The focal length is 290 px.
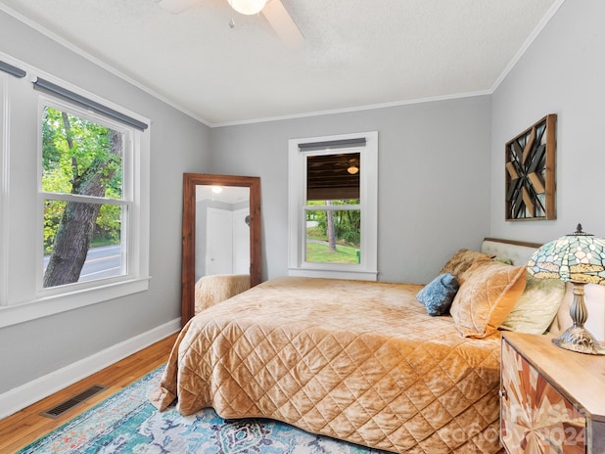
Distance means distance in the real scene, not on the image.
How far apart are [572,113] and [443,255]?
5.79 feet

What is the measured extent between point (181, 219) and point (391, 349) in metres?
2.71

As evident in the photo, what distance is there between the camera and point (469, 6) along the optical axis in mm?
1791

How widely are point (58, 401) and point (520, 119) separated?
3.90 m

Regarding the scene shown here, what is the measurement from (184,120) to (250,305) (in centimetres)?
244

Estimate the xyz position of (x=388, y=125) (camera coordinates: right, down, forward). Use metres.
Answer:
(0.95, -1.12, 3.27)

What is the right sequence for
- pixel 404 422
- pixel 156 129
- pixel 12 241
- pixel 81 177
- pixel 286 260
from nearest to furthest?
pixel 404 422 → pixel 12 241 → pixel 81 177 → pixel 156 129 → pixel 286 260

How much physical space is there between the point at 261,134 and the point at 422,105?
1883 mm

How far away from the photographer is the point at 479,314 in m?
1.58

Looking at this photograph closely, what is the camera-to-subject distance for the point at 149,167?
9.55 feet

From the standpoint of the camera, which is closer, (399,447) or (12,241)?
(399,447)

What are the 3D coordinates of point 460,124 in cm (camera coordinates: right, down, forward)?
(162, -105, 305)

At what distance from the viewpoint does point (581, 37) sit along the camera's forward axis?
5.02ft

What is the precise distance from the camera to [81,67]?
2.26 meters

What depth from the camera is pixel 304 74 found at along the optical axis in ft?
8.60

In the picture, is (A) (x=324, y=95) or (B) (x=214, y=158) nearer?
(A) (x=324, y=95)

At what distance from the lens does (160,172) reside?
307 centimetres

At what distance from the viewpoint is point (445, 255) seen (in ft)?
10.2

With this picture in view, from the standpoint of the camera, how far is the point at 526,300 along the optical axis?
1.61m

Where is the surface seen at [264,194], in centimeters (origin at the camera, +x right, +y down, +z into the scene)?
(-48, -41, 369)

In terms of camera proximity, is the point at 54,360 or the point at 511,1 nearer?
the point at 511,1

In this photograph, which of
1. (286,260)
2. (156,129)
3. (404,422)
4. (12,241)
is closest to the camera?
(404,422)

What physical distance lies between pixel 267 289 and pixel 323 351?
115 centimetres
